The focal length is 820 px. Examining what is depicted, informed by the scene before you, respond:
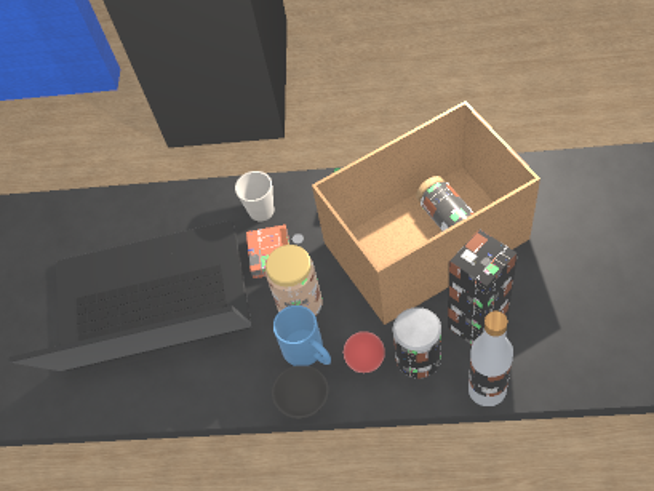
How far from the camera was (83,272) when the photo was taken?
1.492 meters

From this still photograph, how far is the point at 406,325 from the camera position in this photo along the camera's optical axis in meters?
1.245

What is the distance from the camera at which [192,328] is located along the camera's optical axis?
1.269 metres

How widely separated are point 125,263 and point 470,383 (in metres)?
0.660

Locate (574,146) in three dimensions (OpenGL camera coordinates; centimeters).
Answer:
(75.2, 29.9, -251.9)

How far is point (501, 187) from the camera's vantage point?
1.423m

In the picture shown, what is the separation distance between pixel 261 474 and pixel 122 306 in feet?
2.662

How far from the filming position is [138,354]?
139.7 centimetres

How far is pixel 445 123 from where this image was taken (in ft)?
4.606

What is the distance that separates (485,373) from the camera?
1.174 meters

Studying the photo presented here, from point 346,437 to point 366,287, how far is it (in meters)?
0.861

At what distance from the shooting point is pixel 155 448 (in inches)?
84.30

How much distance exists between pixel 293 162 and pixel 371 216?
1.161 m

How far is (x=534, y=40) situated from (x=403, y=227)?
61.14 inches

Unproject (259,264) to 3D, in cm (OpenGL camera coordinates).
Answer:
(-11.7, -3.4, -143.9)

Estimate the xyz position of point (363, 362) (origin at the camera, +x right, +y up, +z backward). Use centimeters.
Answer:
(5.8, -18.4, -128.2)

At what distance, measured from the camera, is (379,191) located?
56.85 inches
